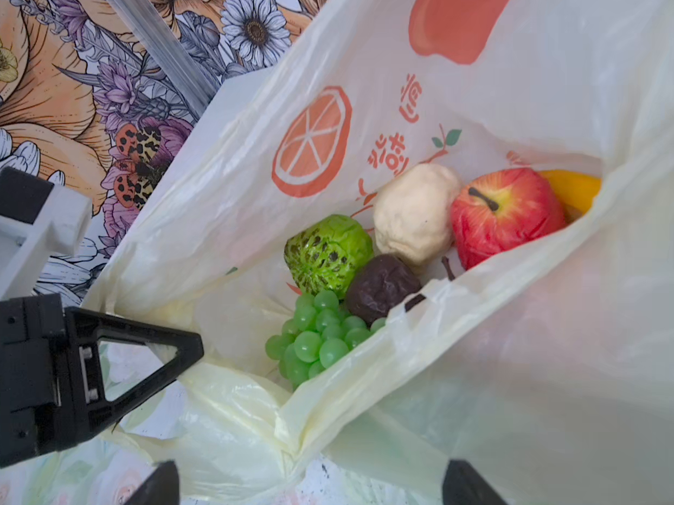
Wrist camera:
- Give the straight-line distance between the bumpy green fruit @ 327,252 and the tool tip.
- 0.191 meters.
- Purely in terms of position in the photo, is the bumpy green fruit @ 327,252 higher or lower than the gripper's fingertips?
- Higher.
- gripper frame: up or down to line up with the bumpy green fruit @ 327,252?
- Down.
